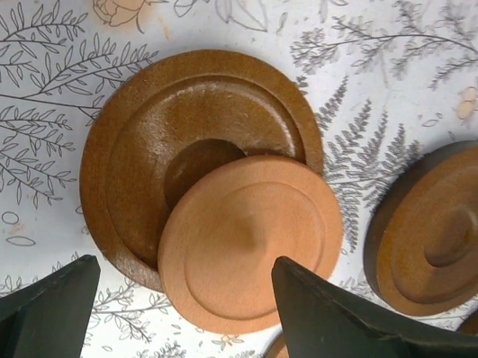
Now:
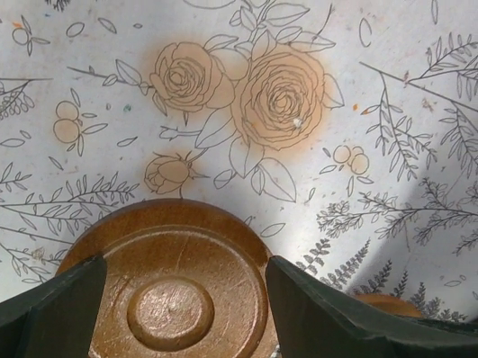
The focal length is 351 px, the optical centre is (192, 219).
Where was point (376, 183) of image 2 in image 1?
[350, 5]
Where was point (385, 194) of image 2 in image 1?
[360, 18]
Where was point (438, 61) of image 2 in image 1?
out of view
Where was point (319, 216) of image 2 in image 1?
[293, 48]
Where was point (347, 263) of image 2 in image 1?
[326, 104]
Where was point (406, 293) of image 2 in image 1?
[387, 137]
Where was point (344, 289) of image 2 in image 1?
[326, 137]
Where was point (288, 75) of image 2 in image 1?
out of view
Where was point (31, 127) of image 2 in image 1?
out of view
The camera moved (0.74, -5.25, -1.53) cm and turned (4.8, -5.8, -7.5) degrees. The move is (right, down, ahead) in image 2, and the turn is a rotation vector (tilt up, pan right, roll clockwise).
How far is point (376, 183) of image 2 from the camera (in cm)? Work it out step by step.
Same point in image 1: (350, 5)
Lens distortion: small
With the camera's turn undone = (350, 5) rotated by (-4.8, 5.8, 7.5) degrees = (412, 57)
Shift in y = 57 − 183 = -126 px
Pixels from centre = 57 − 219 = -162 px
Depth = (focal length × move down − pixels from centre × move ahead) / shift = (351 × (-5.25) − (-162) × (-1.53)) / (-126) = (-1842.75 − 247.86) / (-126) = -2090.61 / (-126) = 16.6 cm
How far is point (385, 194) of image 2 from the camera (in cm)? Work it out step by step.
Same point in image 1: (360, 18)
Lens distortion: small
With the camera's turn undone = (360, 18) rotated by (-4.8, 5.8, 7.5) degrees = (422, 71)
Shift in y = 71 − 194 = -123 px
Pixels from centre = 71 − 219 = -148 px
Depth = (focal length × move down − pixels from centre × move ahead) / shift = (351 × (-5.25) − (-148) × (-1.53)) / (-123) = (-1842.75 − 226.44) / (-123) = -2069.19 / (-123) = 16.8 cm
